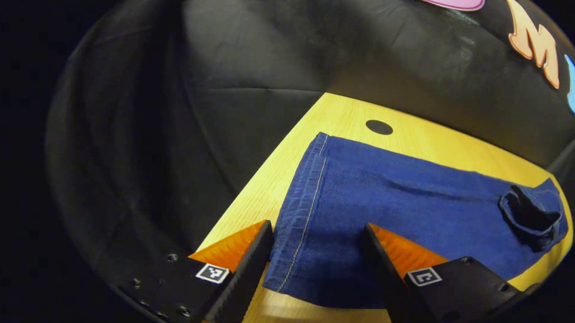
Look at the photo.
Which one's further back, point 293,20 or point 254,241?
point 293,20
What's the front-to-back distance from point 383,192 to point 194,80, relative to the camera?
about 9.3 inches
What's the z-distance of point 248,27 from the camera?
about 13.0 inches
